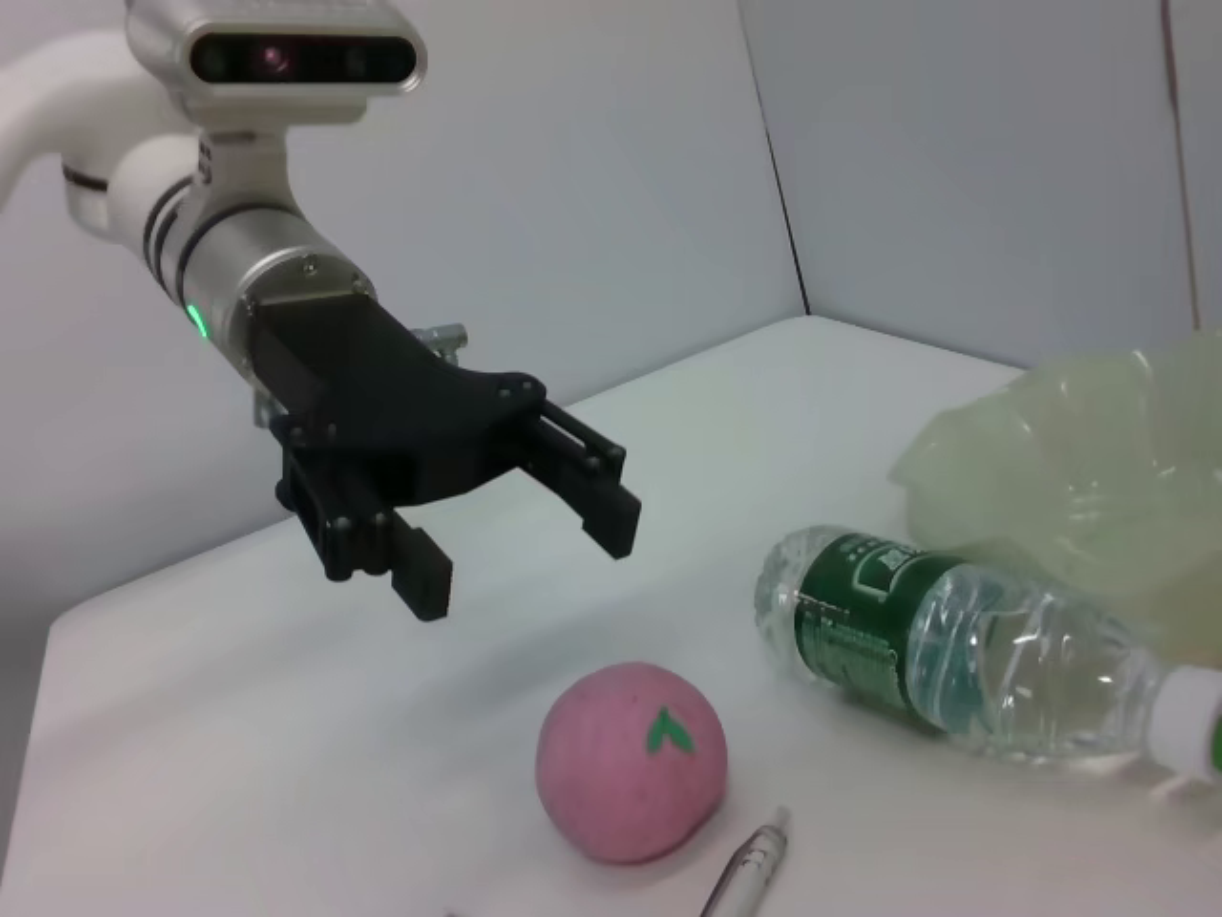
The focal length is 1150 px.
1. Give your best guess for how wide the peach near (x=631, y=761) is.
6.8 cm
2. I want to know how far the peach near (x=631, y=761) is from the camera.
39.1 cm
